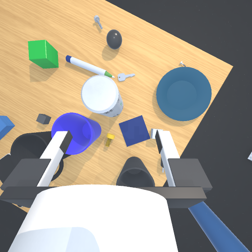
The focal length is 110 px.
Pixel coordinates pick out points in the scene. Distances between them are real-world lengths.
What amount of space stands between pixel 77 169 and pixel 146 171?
21.5 centimetres

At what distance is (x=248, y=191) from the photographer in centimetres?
108.9

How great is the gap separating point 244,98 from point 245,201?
3.406 feet

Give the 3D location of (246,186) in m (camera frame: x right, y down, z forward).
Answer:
(1.219, 0.613, 1.089)

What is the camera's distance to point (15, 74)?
12.39 inches

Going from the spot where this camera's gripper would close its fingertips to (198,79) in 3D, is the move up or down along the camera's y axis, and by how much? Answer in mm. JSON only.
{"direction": "up", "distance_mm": 127}

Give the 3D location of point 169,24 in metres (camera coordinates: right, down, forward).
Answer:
(0.435, -1.024, 1.089)

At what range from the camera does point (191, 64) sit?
290 millimetres

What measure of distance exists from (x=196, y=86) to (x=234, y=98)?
120.9cm

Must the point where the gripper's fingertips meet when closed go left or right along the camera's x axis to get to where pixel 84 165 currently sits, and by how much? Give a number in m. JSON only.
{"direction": "left", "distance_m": 0.109}

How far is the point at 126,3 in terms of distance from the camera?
110.5cm

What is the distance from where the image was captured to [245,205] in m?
1.094

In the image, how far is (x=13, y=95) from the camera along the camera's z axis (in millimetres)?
317

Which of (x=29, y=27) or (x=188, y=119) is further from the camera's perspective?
(x=29, y=27)

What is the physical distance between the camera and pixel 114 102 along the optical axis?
181 mm

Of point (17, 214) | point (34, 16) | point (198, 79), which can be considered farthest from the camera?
point (17, 214)

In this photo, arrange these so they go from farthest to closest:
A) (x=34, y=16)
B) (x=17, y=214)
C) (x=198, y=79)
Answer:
(x=17, y=214) → (x=34, y=16) → (x=198, y=79)

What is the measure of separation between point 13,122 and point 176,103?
18.58 inches

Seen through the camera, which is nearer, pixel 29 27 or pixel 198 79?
pixel 198 79

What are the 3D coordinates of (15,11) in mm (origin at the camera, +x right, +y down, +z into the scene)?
(-320, -331, 310)

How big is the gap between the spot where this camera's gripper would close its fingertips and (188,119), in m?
0.251

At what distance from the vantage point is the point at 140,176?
0.281 m

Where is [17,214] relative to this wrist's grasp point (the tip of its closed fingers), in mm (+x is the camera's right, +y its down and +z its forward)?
(-1215, 995, 1118)

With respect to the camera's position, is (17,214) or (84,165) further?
(17,214)

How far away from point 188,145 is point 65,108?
116.7 centimetres

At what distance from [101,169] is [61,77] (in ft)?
0.948

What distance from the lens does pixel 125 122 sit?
0.300 meters
